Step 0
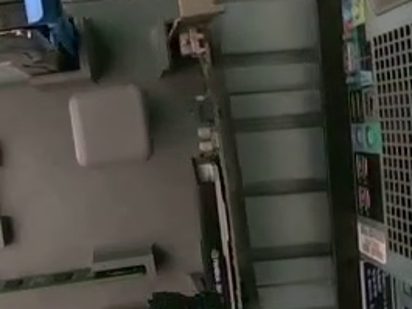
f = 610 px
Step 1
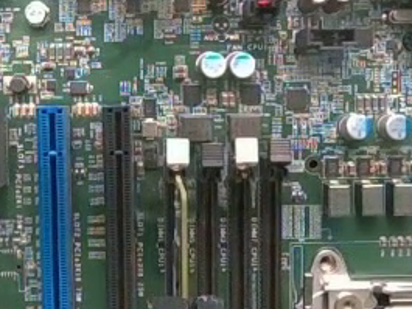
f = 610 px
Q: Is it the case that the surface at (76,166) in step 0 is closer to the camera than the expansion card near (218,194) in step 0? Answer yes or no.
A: no
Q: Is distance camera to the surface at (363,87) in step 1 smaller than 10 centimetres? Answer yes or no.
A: no
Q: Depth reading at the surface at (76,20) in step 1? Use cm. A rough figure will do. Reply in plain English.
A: Maybe 19 centimetres.
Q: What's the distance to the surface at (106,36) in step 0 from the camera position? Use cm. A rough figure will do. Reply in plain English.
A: Maybe 36 centimetres.
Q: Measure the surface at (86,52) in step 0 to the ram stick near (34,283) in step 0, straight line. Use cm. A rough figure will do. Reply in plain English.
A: Somewhere around 14 centimetres.
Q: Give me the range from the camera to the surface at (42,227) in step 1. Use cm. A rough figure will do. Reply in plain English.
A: I'd estimate 19 centimetres.
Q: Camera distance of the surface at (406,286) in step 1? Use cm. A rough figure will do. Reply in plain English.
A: Depth: 21 centimetres.
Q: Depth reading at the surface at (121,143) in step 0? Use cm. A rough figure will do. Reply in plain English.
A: About 23 centimetres.
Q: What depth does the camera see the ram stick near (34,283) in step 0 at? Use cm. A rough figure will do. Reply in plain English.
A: I'd estimate 35 centimetres.
